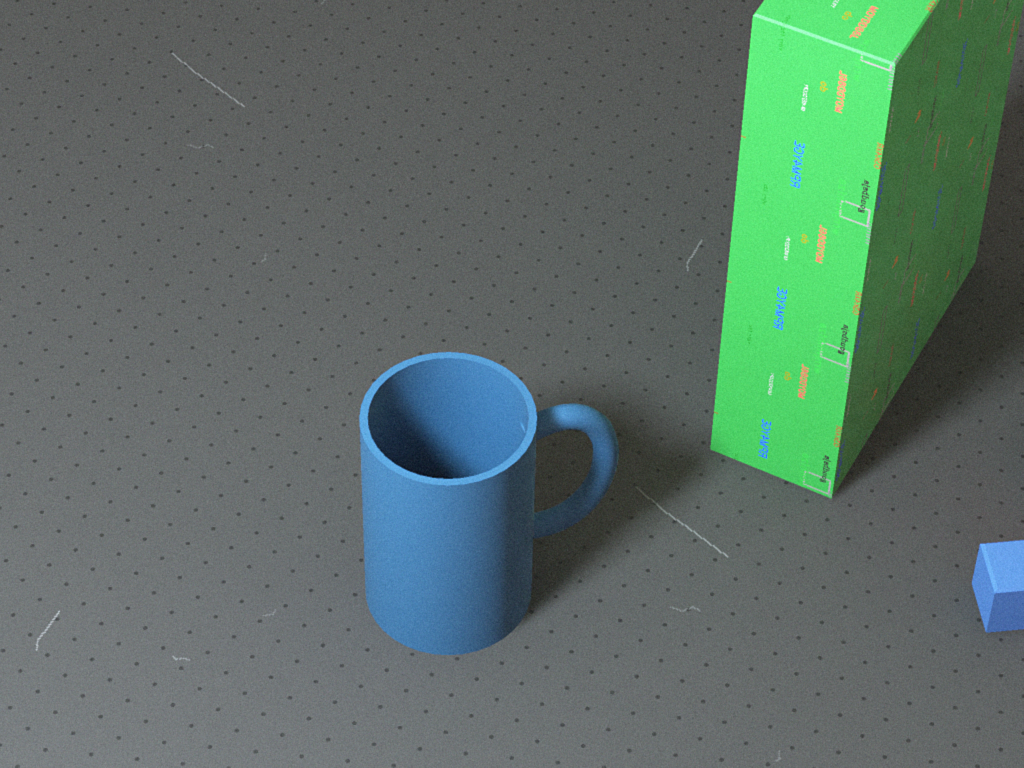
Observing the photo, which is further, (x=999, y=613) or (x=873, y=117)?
(x=999, y=613)

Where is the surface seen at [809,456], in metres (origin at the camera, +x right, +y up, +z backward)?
(0.119, -0.029, -1.200)

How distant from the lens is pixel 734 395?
119.7 centimetres

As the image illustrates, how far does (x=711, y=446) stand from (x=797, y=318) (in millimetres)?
97

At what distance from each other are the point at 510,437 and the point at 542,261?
0.178 m

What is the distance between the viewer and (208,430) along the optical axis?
123.1 centimetres

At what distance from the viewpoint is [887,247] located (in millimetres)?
1133

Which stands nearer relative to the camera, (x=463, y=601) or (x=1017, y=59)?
(x=463, y=601)

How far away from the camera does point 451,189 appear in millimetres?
1329

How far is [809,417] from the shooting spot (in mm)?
1184

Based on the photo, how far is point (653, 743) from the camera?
1130mm

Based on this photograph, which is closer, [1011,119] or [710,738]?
[710,738]

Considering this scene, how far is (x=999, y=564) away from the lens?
1.155 metres

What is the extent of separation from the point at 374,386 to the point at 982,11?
27.0 centimetres

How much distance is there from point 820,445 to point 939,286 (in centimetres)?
10.4

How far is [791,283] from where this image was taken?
113.7 cm

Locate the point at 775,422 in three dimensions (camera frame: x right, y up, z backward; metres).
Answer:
(0.105, -0.015, -1.196)
